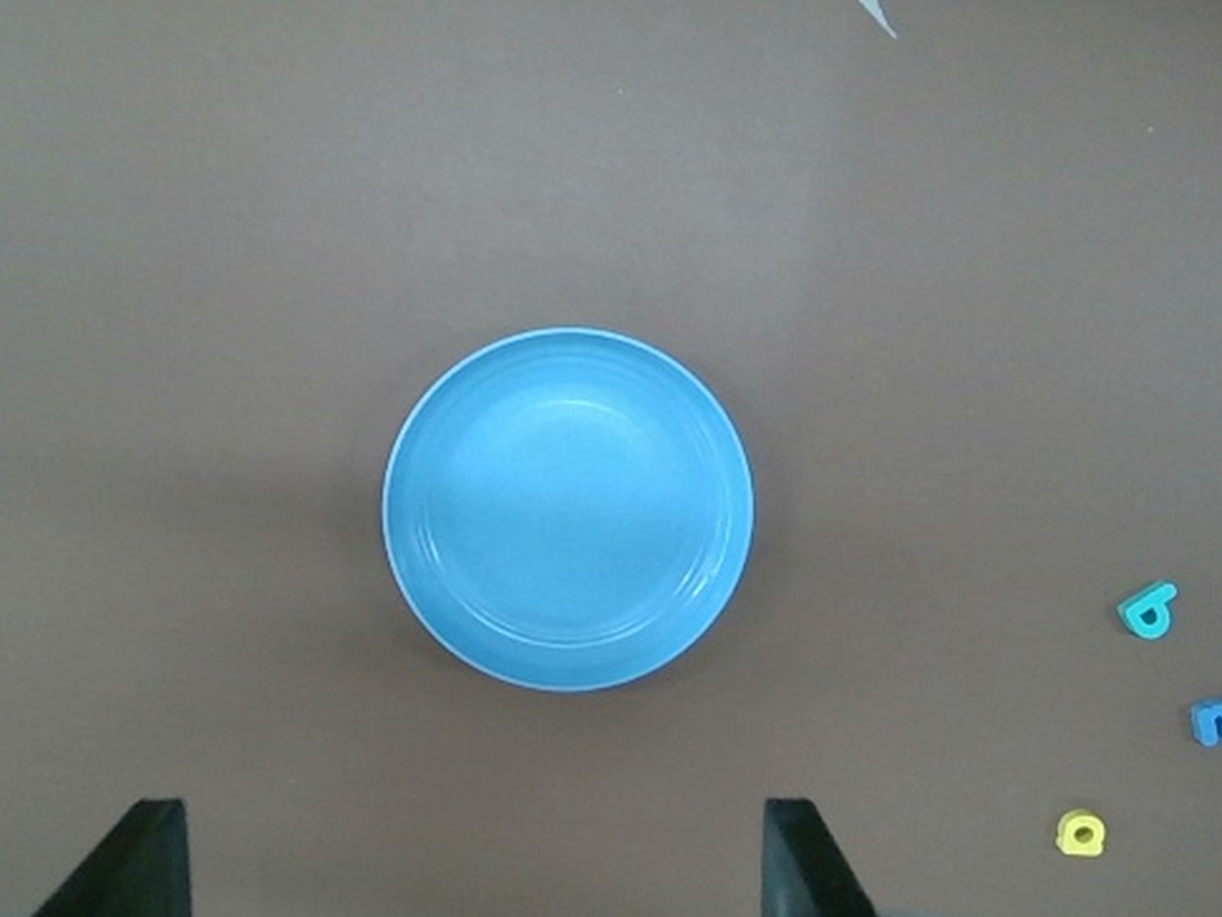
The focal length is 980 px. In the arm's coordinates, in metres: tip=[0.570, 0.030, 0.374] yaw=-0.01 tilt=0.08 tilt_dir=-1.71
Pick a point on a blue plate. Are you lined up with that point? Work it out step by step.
Blue plate: at (568, 510)
Where the gripper would land: (527, 454)
Offset right in the image: about 0.022 m
Offset up in the image: about -0.031 m
Image right, in the arm's axes = (cos(yaw), sin(yaw)) = (cos(-0.01), sin(-0.01)) = (1.000, -0.010)
Image up, in the arm's axes = (-sin(yaw), cos(yaw)) = (0.010, 1.000)
Move = offset right * image right + offset up * image up = 0.022 * (1.000, -0.010) + (-0.031) * (0.010, 1.000) = (0.022, -0.031) m
Target = tip + move = (0.570, 0.030) + (0.022, -0.031) = (0.592, -0.001) m
Length of the move = sqrt(0.022^2 + (-0.031)^2) = 0.038 m
Lined up (within 0.02 m)? 0.038 >= 0.02, so no
